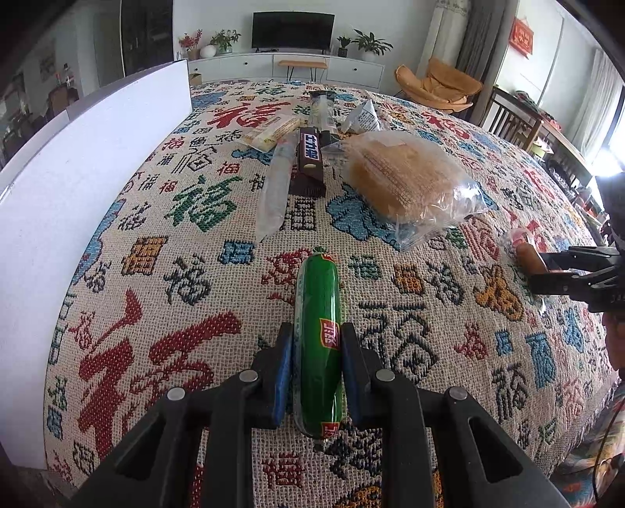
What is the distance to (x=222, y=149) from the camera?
228 mm

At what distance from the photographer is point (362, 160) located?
0.562 feet

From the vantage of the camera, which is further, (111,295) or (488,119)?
(488,119)

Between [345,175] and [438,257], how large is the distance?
4.16 inches

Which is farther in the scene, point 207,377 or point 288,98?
point 288,98

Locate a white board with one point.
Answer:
(78, 188)

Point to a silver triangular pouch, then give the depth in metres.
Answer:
[361, 117], 0.257 metres

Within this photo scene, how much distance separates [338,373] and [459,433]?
0.200 feet

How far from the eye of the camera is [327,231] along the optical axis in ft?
0.567

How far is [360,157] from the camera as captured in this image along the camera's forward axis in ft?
0.565

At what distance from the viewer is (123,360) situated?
0.102 m

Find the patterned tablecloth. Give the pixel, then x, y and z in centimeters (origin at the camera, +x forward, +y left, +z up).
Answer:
(156, 297), at (12.8, 10.1, -1.8)

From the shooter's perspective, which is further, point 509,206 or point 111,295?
point 509,206

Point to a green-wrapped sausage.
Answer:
(318,289)

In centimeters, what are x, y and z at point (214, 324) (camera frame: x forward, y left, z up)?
(12.4, 5.7, -3.1)

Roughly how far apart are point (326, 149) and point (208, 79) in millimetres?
2920

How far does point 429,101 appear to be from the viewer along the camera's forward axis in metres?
1.352

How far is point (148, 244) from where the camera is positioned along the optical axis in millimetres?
150

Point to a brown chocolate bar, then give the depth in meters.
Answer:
[309,152], 0.198 meters

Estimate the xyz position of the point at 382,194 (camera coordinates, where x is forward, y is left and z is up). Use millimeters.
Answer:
(165, -48, 54)

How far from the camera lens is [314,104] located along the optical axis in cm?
29.4

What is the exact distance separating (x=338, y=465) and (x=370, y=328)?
8.0 centimetres

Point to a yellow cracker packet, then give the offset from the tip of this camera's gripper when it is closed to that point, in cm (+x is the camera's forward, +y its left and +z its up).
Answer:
(270, 133), offset (9.4, 4.9, 18.0)
